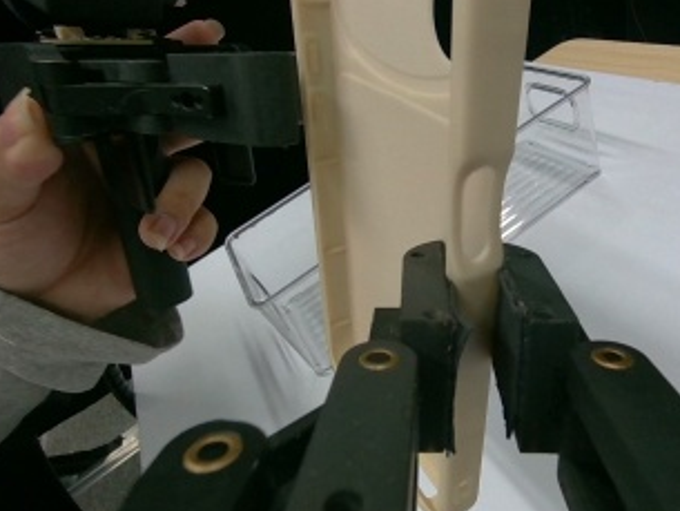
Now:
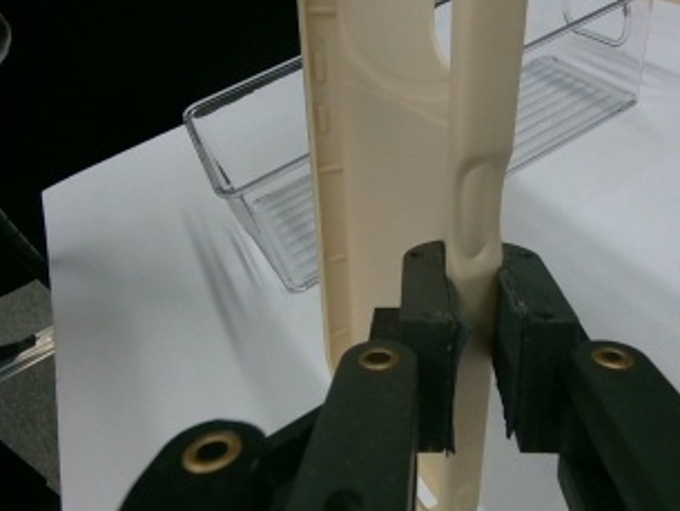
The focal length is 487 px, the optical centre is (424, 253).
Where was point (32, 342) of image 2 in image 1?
[119, 442]
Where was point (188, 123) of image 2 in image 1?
[229, 249]
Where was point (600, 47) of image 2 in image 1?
[562, 132]
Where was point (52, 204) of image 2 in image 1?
hidden
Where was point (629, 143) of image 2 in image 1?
[594, 211]
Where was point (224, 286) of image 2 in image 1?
[267, 376]
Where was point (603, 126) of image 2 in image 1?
[572, 198]
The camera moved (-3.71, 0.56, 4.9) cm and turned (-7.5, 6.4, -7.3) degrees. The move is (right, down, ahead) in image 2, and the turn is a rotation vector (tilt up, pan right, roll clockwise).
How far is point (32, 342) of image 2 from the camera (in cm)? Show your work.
Same point in image 1: (119, 442)
Lens distortion: small
Corrected for the turn = (119, 442) rotated by (7.5, -6.4, 7.3) degrees = (32, 339)
Shift in y = 339 − 342 = -3 px, too small to triangulate
Depth by eye ≈ 112.6 cm
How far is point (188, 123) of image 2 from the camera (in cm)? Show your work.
Same point in image 1: (229, 249)
Lens distortion: small
Corrected for the turn = (229, 249) rotated by (7.5, -6.4, 7.3) degrees = (166, 153)
Shift in y = 153 − 123 = 30 px
Pixels from centre = 153 − 253 = -100 px
Depth = (focal length × move down − pixels from centre × move ahead) / shift = (487 × 0.56 − (-100) × 4.9) / 30 = (272.72 − (-490)) / 30 = 762.72 / 30 = 25.4 cm
